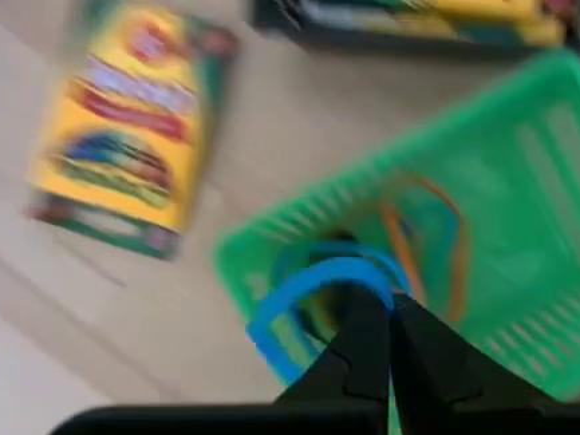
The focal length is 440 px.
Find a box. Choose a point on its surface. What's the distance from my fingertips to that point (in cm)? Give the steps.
Where the fingertips would meet: pixel (392, 312), depth ≈ 10.9 cm
Box: pixel (125, 142), depth ≈ 20.1 cm
Ahead = object depth − fingertip depth = 20.1 − 10.9 = 9.2 cm
Right of the fingertips ≈ -11.5 cm
Down from the fingertips ≈ -6.3 cm
Total distance = √(ahead² + right² + down²) = √(9.2² + (-11.5)² + (-6.3)²) = 16.0 cm
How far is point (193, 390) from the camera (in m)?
0.221
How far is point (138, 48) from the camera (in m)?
0.199
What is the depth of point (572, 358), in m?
0.174
